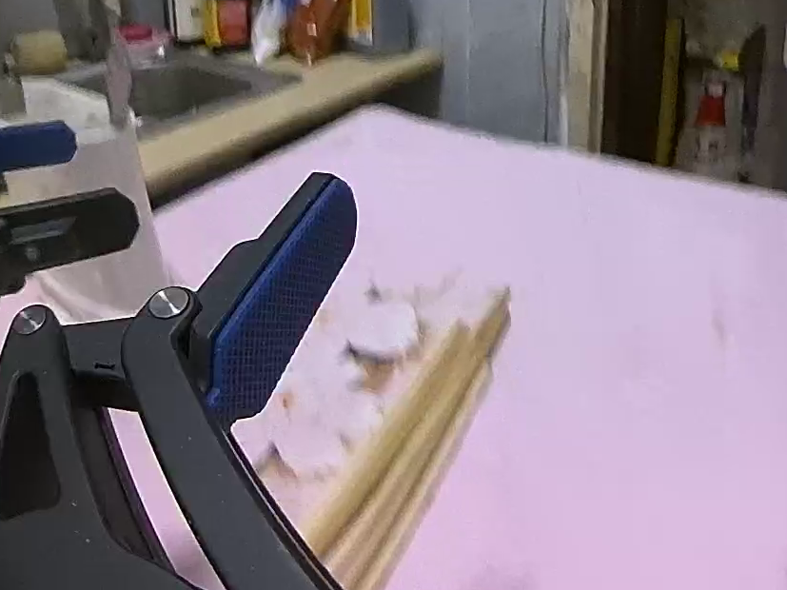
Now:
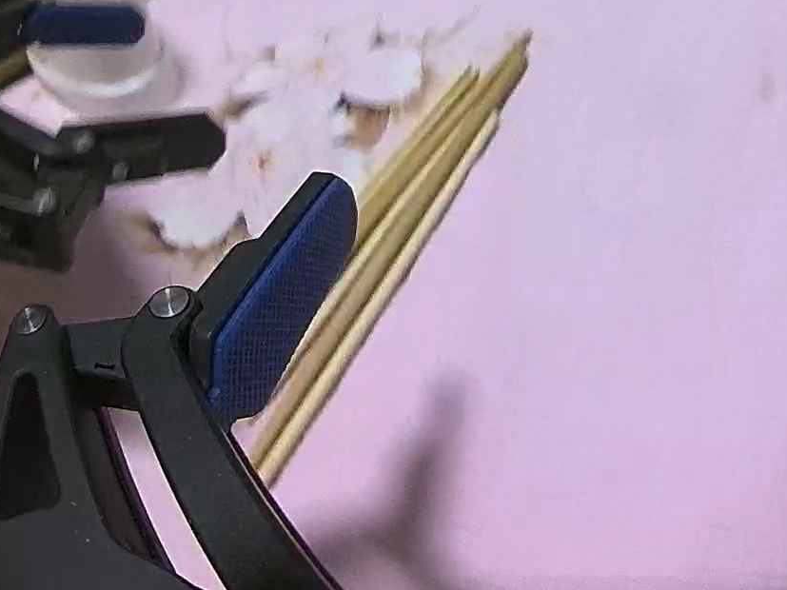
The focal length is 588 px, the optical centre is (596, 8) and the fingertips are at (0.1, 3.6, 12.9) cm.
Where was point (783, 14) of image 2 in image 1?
[733, 253]
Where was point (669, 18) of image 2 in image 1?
[631, 270]
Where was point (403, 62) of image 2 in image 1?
[400, 316]
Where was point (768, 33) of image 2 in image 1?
[720, 273]
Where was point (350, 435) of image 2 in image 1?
out of view
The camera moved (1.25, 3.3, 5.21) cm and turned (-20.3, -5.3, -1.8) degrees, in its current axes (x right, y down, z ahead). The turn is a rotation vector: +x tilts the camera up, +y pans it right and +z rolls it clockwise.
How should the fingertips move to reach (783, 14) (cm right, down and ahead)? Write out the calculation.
In image 1: (733, 253)
Lens distortion: too large to triangulate
Depth by eye ≈ 35.6 cm
Right of the camera ≈ 11.8 cm
Down from the camera ≈ 0.4 cm
Offset = (right, down, depth) − fingertips = (11.8, 0.4, 35.6) − (0.1, 3.6, 12.9) = (11.7, -3.2, 22.7) cm
Between the fingers? no
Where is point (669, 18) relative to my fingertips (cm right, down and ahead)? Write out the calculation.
In image 1: (631, 270)
Lens distortion: too large to triangulate
Depth by eye ≈ 34.4 cm
Right of the camera = (x − centre x) × depth / focal length = (669 − 596) × 34.4 / 588 = 4.3 cm
Down from the camera = (y − centre y) × depth / focal length = (18 − 8) × 34.4 / 588 = 0.6 cm
Offset = (right, down, depth) − fingertips = (4.3, 0.6, 34.4) − (0.1, 3.6, 12.9) = (4.2, -3.0, 21.5) cm
Between the fingers? no
